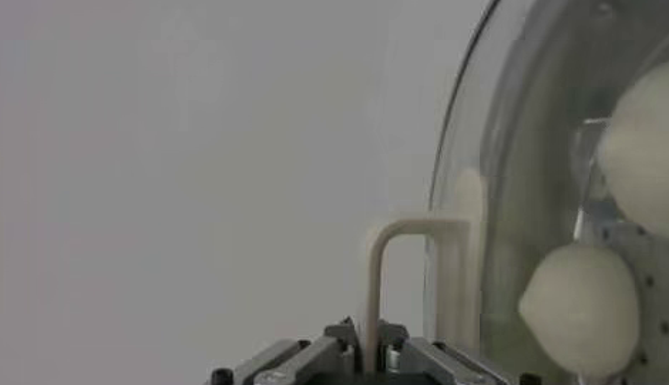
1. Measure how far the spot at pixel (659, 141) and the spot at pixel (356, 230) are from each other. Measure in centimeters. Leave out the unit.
34.2
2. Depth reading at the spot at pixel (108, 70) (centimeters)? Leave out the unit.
48.4
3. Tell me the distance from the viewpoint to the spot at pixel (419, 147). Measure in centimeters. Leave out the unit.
50.5
